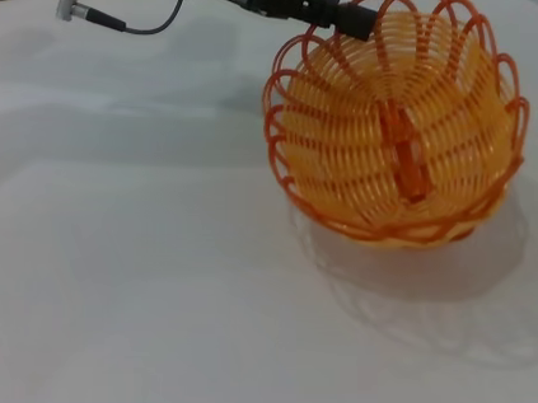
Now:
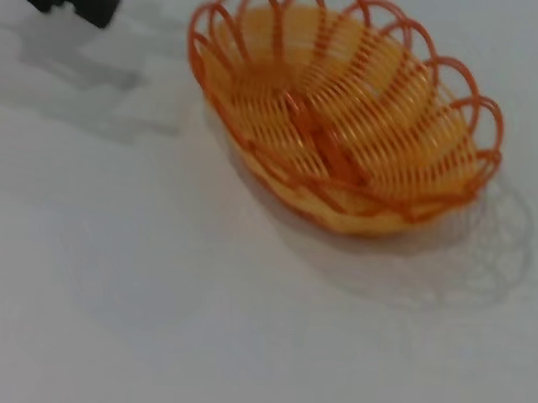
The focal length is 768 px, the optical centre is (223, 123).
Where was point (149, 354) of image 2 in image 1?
out of view
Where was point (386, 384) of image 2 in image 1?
out of view
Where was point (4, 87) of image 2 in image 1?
[117, 177]
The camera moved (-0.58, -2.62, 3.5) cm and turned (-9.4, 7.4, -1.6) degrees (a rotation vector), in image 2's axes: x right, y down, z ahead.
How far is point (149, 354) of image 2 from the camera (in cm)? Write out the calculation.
Same point in image 1: out of view, so can't triangulate
Depth ~ 29.4 cm
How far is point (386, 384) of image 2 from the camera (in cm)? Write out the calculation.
Same point in image 1: out of view, so can't triangulate
Depth ~ 28.8 cm
